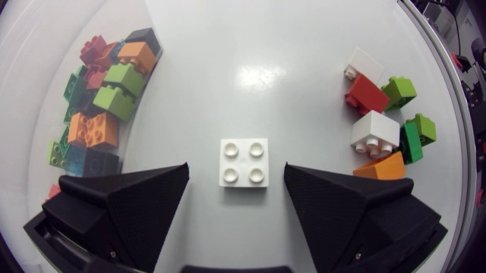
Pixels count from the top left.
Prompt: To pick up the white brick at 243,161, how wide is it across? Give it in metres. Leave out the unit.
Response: 0.031

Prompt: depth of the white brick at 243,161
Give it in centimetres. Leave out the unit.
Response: 10.6

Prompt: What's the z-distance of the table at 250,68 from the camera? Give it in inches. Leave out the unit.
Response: 6.0

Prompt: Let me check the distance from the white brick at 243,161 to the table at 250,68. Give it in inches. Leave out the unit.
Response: 3.5

